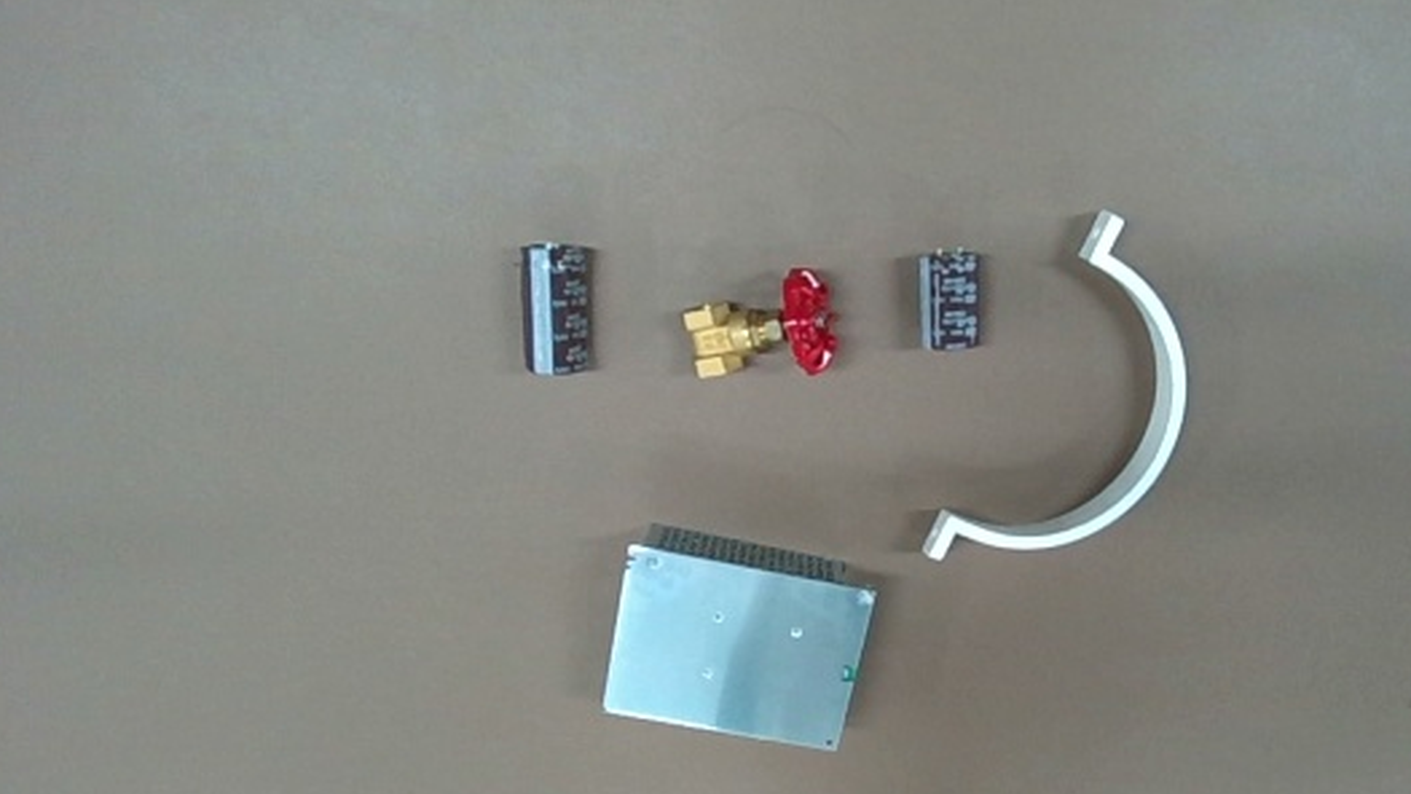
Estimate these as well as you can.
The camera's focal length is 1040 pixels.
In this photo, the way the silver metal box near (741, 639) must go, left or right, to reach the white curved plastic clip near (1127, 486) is right.
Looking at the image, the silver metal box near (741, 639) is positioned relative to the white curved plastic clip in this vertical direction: down.
